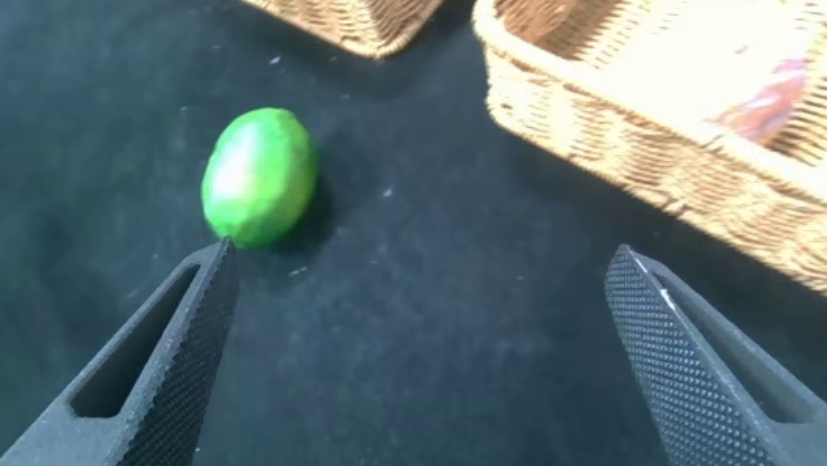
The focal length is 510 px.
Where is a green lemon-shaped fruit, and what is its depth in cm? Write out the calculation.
Position in the image: (260, 175)
Edge pixels: (258, 108), (258, 246)
Apparent size = 246 - 108 = 138 px
Actual size ≈ 7.9 cm
Distance from the camera = focal length × actual size / apparent size = 510 × 7.9 / 138 = 29.2 cm
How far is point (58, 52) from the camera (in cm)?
47.4
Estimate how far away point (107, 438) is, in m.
0.07
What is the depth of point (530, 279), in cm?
26.5
